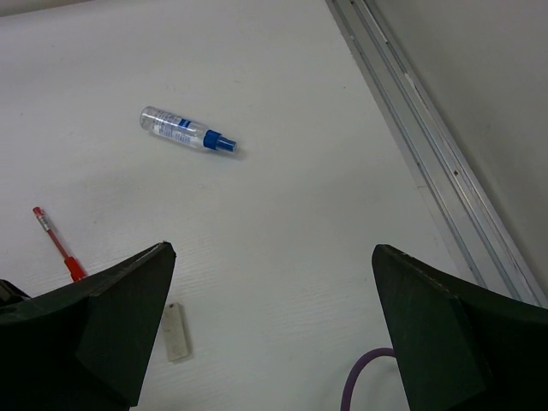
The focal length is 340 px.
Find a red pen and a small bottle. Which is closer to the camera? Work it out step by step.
Red pen: pixel (77, 271), depth ≈ 36.6 cm
Small bottle: pixel (163, 123), depth ≈ 42.0 cm
Depths: 36.6 < 42.0
Closer: red pen
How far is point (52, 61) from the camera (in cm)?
50.1
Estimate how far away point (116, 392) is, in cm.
9.8
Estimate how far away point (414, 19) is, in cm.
52.0
